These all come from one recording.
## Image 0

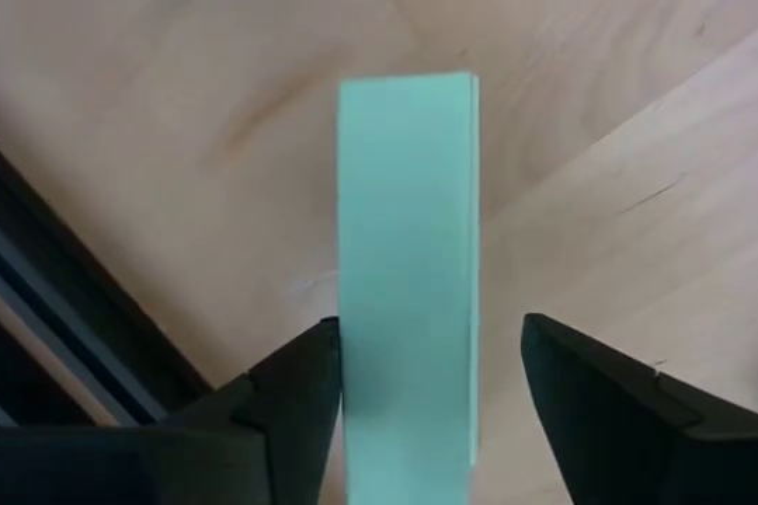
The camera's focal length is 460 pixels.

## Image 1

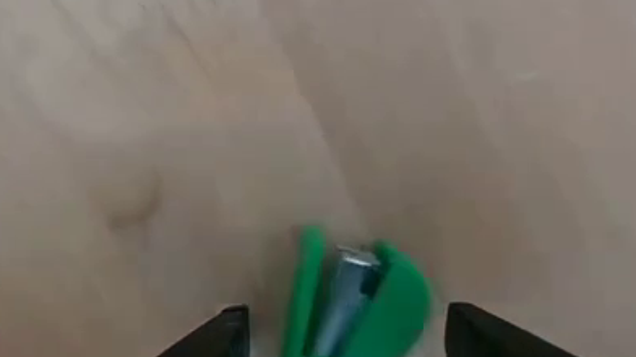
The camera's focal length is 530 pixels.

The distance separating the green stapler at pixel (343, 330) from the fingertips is 0.9 cm.
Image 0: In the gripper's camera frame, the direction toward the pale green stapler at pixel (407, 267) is up.
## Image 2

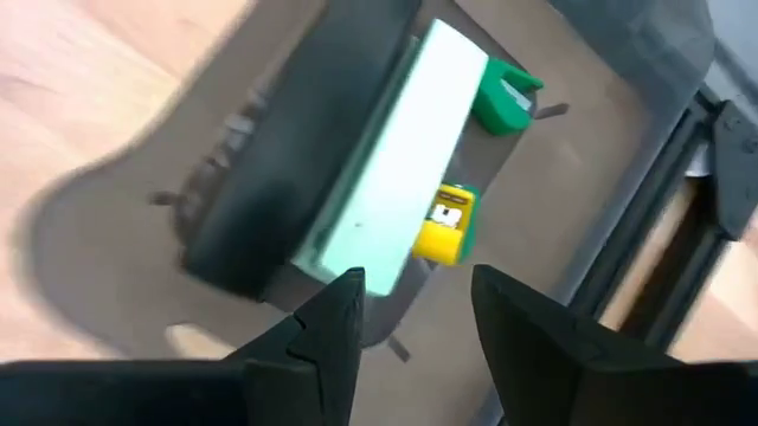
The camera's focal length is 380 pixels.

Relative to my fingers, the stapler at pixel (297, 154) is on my left.
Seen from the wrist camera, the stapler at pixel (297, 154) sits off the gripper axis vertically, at 3.1 cm up.
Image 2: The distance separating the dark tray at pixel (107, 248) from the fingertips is 13.4 cm.
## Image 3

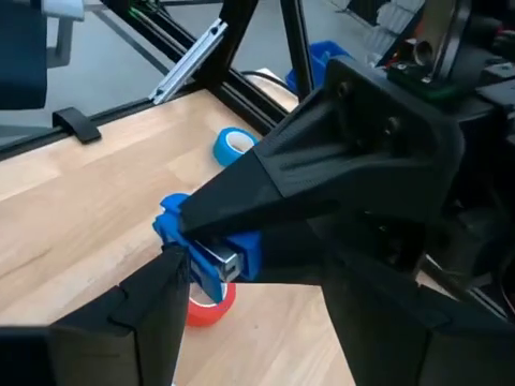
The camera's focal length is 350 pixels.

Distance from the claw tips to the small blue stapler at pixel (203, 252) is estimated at 1.6 cm.
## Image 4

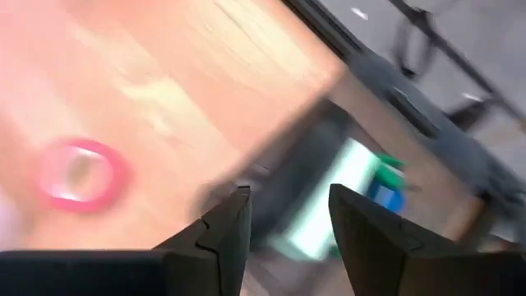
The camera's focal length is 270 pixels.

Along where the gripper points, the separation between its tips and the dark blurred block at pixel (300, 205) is 7.9 cm.
